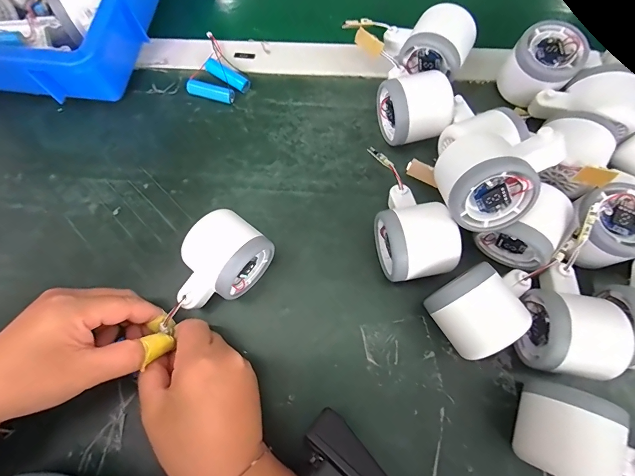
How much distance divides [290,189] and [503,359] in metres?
0.237

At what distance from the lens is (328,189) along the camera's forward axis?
1.114ft

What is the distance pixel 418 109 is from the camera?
0.987 feet

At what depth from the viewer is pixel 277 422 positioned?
269 mm

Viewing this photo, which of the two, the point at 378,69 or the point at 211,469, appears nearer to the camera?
the point at 211,469

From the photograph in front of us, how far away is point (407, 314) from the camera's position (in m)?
0.298

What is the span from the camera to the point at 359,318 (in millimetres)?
298

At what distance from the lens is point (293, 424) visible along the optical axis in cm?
27.0

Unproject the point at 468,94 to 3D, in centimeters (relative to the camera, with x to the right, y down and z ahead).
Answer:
(15.8, -15.1, 36.6)

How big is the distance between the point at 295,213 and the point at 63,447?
0.882 feet

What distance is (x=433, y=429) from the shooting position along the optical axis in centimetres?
27.0

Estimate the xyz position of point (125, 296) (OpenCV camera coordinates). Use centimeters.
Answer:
(-14.9, 4.5, 26.7)

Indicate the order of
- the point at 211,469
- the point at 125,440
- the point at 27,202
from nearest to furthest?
the point at 211,469
the point at 125,440
the point at 27,202

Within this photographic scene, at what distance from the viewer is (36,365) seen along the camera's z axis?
0.217 meters

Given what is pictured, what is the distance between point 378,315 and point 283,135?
0.661 feet

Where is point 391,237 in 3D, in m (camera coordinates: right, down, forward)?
(0.058, 0.000, 0.274)

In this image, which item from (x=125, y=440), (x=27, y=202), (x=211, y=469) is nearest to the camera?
(x=211, y=469)

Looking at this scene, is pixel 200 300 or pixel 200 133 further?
pixel 200 133

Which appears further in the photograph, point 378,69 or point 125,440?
point 378,69

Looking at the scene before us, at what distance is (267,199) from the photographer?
335 mm

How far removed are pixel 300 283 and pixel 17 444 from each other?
25.8 cm

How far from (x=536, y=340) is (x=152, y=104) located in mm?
421

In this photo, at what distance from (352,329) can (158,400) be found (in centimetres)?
15.4
